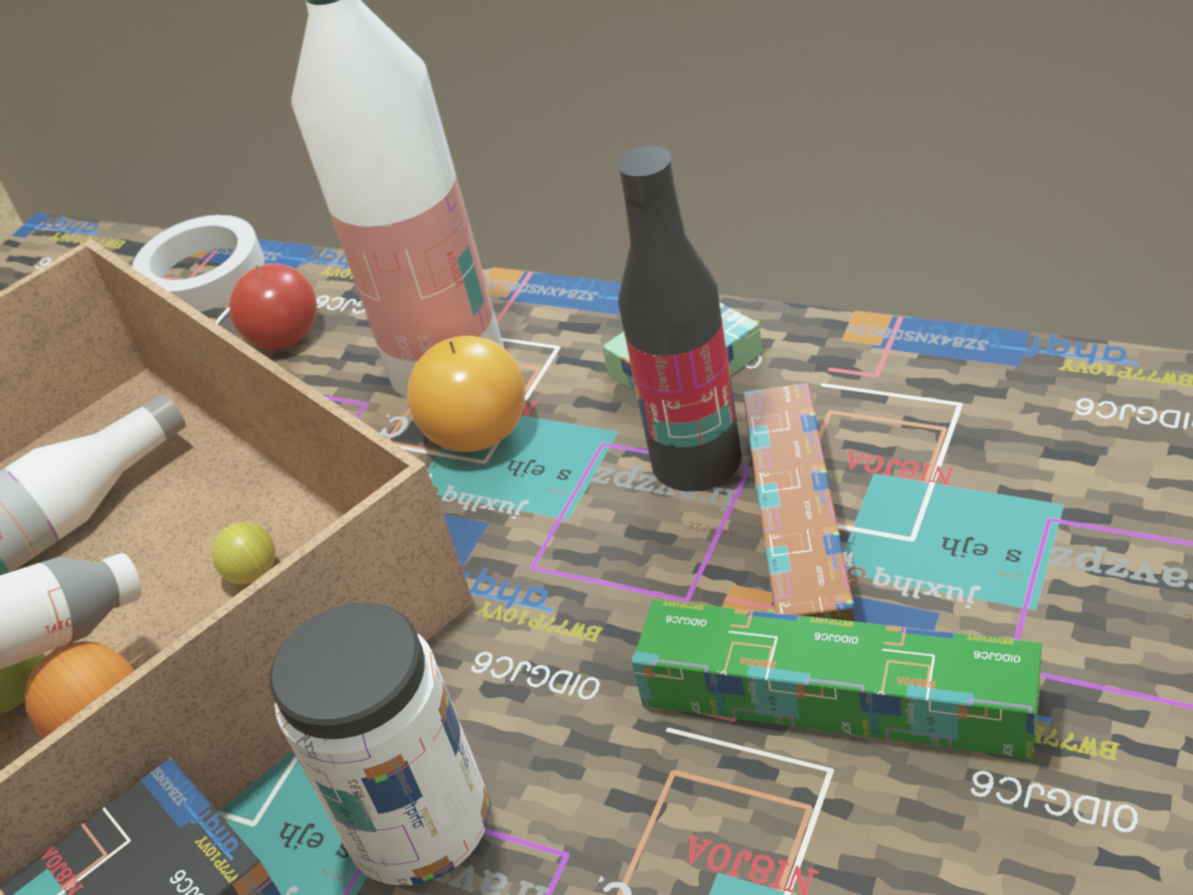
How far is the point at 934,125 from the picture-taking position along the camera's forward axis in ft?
9.238

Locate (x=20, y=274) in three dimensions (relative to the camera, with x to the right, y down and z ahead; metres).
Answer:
(-0.505, -0.151, 1.278)

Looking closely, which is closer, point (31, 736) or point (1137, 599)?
point (1137, 599)

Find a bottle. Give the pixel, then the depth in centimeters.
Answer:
(74,479), 98.2 centimeters

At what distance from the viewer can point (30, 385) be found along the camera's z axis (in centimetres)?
107.5

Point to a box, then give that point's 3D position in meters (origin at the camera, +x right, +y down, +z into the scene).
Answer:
[842,676], at (0.129, 0.120, 0.766)

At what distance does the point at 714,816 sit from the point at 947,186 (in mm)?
2095

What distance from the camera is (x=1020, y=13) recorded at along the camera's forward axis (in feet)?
10.061

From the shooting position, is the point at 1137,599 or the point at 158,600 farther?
the point at 158,600

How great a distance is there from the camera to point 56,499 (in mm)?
975

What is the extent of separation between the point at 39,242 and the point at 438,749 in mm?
806

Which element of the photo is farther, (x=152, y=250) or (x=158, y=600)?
(x=152, y=250)

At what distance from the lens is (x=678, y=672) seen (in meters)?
0.792

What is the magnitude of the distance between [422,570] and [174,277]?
50.0cm

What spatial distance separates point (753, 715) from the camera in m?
0.800

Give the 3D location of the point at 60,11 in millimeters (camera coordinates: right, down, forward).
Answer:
(-1452, -1180, 3950)

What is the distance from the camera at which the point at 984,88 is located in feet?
9.455

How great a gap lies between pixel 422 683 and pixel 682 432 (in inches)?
10.93

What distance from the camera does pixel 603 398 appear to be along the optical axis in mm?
1024
